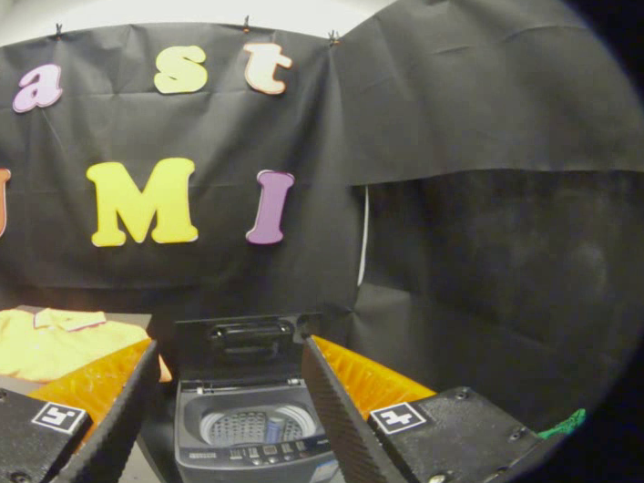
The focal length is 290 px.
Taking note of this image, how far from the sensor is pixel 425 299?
0.85 m

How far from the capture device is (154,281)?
0.86 m

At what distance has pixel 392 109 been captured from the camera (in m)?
0.77

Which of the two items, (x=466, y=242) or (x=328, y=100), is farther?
(x=328, y=100)

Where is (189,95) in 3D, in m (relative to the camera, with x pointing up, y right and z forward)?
(0.578, -0.417, 0.805)

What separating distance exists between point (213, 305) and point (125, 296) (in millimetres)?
317

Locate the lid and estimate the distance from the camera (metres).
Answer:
(242, 344), 0.622 metres

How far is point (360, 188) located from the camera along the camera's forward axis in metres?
1.06

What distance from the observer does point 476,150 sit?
21.91 inches

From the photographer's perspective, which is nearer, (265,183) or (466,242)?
(466,242)

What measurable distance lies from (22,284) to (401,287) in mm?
1358

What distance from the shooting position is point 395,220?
0.95 meters

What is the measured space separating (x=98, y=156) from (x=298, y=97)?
75.3cm

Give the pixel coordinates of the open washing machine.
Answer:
[251, 444]

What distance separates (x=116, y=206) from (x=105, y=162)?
0.18 metres

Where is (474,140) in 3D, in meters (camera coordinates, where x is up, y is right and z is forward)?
(0.241, 0.364, 0.557)

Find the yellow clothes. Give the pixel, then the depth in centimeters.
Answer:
[46,344], 29.0 centimeters

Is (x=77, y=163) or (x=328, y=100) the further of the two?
(x=328, y=100)

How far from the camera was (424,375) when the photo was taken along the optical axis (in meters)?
0.81

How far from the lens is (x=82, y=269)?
0.74 meters
